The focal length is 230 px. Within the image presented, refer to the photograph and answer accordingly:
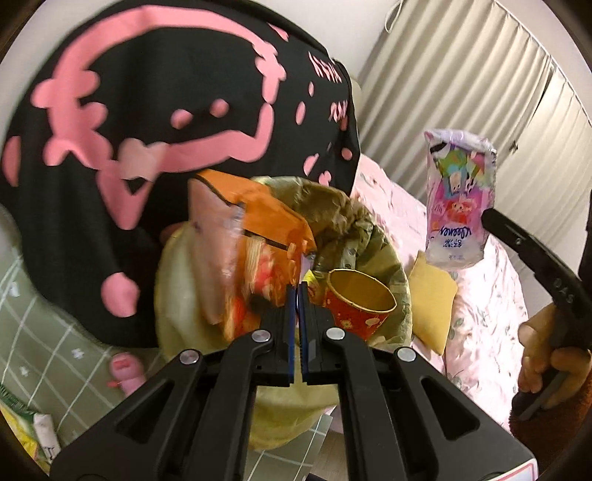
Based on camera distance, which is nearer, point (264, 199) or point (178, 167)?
point (264, 199)

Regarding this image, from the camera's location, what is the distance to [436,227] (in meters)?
0.15

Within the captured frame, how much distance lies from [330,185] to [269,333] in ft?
2.83

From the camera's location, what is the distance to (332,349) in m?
0.07

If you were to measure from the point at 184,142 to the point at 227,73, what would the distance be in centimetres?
8.8

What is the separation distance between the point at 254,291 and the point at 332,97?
0.58 metres

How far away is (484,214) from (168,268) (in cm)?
24.6

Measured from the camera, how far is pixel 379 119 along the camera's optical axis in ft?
5.29

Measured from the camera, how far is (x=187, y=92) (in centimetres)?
15.8

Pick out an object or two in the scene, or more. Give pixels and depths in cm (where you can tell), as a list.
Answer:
- yellow-green lined trash bin (389, 259): 23.3 cm
- orange snack wrapper (266, 211): 17.3 cm
- red paper cup (359, 303)

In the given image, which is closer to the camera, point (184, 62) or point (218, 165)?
point (184, 62)

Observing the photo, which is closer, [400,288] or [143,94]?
[143,94]

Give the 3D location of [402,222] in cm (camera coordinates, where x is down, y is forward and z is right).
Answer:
(-7.6, 113.8, 59.5)

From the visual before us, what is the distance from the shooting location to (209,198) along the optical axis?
0.476 feet

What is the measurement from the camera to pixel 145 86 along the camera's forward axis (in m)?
0.13

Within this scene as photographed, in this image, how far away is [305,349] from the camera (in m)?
0.07

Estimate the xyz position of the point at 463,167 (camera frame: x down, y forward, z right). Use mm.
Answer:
(-53, 132, 131)

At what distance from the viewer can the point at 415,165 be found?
5.615ft
